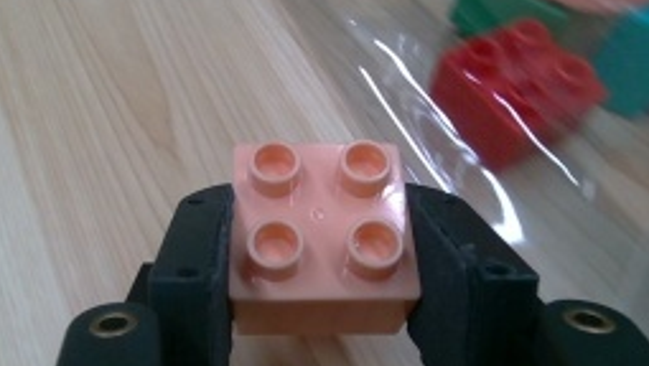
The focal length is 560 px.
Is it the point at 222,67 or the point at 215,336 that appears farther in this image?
the point at 222,67

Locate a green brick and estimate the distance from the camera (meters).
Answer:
[495,1], 0.166 meters

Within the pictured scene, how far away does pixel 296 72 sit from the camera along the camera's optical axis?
171mm

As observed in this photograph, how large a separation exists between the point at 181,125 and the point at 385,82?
0.062m

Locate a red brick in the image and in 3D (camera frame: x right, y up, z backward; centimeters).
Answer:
(512, 82), at (4.8, 2.6, -14.8)

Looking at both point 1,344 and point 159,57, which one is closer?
point 1,344

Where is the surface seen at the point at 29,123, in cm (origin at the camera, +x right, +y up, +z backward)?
(-8.6, 1.7, -15.3)

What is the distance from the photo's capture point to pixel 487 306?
7.1 cm

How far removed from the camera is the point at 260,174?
0.095 meters

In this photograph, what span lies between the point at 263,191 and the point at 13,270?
7.7 centimetres

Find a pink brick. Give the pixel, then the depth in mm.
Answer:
[319,237], 90 mm

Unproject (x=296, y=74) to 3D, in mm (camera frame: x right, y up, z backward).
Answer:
(-9, 33, -170)

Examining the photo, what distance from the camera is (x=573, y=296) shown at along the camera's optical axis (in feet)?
0.455

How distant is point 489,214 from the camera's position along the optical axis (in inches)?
5.87

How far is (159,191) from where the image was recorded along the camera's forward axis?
14.5 centimetres

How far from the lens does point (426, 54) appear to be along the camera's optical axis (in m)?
0.179

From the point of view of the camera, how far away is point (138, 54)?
170 millimetres

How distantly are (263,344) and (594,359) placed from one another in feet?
0.261

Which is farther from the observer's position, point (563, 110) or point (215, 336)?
point (563, 110)

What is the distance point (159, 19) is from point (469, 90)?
0.333 ft
